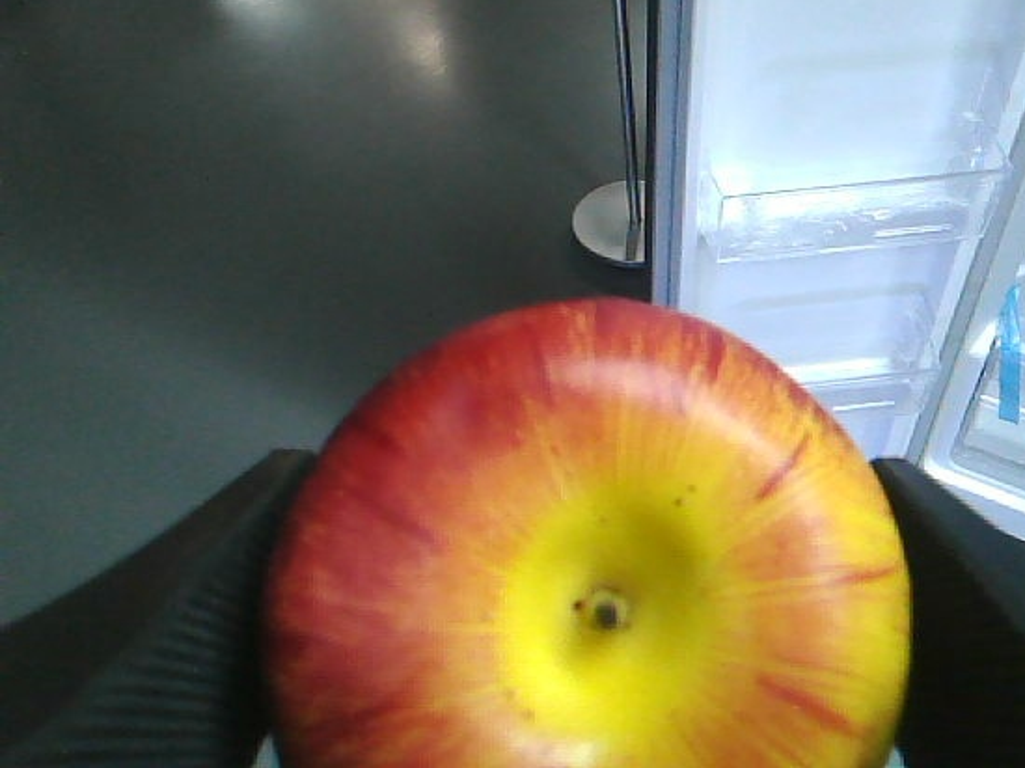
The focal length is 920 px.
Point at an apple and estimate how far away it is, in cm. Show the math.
Position in the image: (586, 543)
Edge pixels: (282, 533), (897, 533)
Span in pixels = 897 - 282 = 615 px
Physical span ≈ 6.5 cm
Depth = focal length * physical span / span in pixels = 920 * 6.5 / 615 = 9.7 cm
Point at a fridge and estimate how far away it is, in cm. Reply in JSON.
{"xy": [921, 97], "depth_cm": 85.4}
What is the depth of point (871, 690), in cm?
9.2
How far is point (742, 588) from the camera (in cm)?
9.3
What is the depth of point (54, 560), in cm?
144.9
